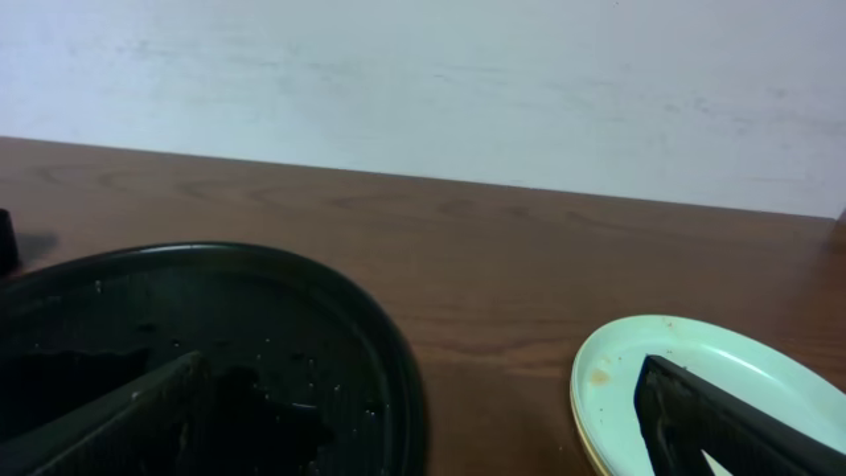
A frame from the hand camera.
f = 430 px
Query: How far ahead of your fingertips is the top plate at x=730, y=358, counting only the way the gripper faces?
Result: about 18.4 centimeters
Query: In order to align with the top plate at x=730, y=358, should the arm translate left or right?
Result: right
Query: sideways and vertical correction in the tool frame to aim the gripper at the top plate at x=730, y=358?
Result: right by 23.4 centimeters and down by 14.7 centimeters
